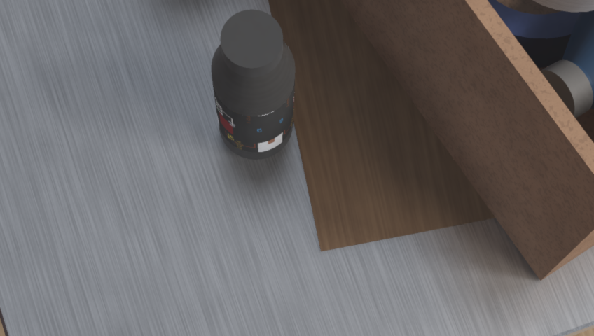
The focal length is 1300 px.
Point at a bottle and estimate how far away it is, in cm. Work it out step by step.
Location: (253, 85)
Endpoints: (213, 84), (294, 84)
Apparent size = 294 - 213 = 81 px
True size ≈ 4.1 cm
Depth = focal length · true size / apparent size = 1300 · 4.1 / 81 = 65.8 cm
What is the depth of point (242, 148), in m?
0.725
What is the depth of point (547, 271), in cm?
70.3
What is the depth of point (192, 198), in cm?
73.5
